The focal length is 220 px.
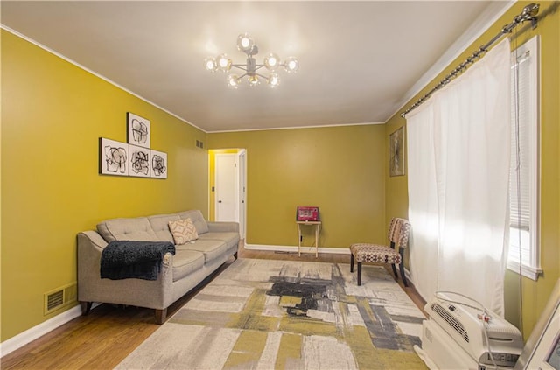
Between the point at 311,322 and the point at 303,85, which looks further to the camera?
the point at 303,85

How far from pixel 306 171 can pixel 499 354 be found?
11.4ft

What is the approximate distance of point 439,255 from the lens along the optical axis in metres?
1.99

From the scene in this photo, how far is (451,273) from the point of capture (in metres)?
1.84

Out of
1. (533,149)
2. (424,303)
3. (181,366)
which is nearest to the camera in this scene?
(533,149)

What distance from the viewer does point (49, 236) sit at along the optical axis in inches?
74.2

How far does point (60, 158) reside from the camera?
198 centimetres

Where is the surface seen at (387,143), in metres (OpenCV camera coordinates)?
(1.96, -0.75, 3.99)

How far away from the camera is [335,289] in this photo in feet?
8.79

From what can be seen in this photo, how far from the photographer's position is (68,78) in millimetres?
2059

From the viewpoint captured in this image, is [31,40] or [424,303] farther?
[424,303]

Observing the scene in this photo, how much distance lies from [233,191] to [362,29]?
4.49 m

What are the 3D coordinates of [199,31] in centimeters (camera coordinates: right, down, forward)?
(-62, -118, 167)

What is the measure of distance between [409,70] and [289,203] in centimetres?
290

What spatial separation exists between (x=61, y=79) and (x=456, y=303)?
12.1 ft

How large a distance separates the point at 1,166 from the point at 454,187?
353 centimetres

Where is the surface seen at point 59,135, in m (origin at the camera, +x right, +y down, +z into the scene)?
(-2.01, -0.46, 1.98)

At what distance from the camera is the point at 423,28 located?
164 centimetres

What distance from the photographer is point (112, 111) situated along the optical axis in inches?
98.9

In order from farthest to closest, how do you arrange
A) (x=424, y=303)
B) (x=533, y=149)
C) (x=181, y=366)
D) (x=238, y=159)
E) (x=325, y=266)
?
(x=238, y=159) > (x=325, y=266) > (x=424, y=303) > (x=181, y=366) > (x=533, y=149)

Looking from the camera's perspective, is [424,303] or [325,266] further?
[325,266]

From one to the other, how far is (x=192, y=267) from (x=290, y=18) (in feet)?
7.89

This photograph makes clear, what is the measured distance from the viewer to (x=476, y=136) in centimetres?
159
